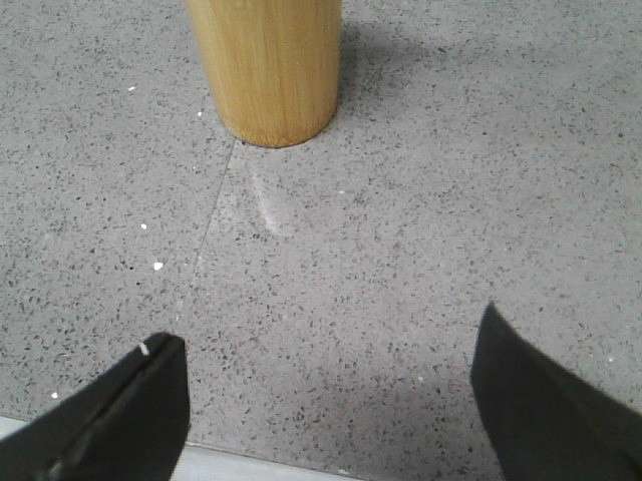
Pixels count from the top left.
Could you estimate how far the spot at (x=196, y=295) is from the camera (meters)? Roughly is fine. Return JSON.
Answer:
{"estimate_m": 0.27}
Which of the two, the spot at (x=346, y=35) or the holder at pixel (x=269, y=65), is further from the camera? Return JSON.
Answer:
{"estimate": "spot at (x=346, y=35)"}
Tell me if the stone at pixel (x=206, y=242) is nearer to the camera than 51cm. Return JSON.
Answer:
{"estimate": true}
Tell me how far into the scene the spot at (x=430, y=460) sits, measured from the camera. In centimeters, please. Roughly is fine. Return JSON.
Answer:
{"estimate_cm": 23}
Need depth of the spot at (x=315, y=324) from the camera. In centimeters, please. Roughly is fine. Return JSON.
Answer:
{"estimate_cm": 26}
